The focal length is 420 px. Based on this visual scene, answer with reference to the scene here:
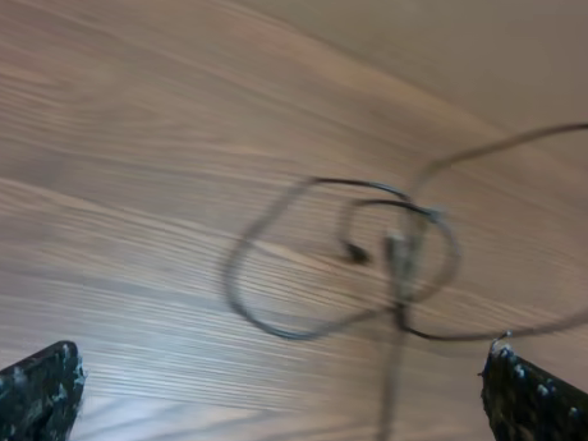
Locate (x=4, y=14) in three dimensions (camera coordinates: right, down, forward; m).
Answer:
(-0.292, -0.208, 0.411)

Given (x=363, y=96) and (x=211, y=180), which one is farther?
(x=363, y=96)

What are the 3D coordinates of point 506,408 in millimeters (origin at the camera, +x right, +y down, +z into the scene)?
(44, 39, 86)

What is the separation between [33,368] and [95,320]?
11.07 inches

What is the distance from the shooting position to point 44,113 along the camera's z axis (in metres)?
0.385

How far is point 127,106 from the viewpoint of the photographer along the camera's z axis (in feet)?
1.415

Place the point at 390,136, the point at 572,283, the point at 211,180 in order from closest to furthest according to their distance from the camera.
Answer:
the point at 211,180 → the point at 390,136 → the point at 572,283

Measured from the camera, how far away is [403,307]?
19.22 inches

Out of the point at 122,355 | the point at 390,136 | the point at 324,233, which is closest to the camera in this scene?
the point at 122,355

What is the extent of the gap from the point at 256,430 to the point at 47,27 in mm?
449

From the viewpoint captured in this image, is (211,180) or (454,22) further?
(454,22)

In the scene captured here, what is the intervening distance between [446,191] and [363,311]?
271mm

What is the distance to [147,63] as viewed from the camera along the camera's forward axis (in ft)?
1.539

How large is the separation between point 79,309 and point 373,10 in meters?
0.556

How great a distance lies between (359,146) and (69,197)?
1.217 feet

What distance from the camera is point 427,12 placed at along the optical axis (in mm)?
615

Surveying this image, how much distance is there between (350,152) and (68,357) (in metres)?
0.506

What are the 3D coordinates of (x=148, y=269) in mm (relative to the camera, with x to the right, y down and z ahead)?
(-130, 43, 368)

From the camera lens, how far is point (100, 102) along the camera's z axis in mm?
419

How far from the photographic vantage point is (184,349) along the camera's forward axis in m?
0.353

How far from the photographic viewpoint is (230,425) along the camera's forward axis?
13.52 inches

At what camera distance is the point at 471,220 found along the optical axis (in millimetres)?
626

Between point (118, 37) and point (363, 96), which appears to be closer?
point (118, 37)
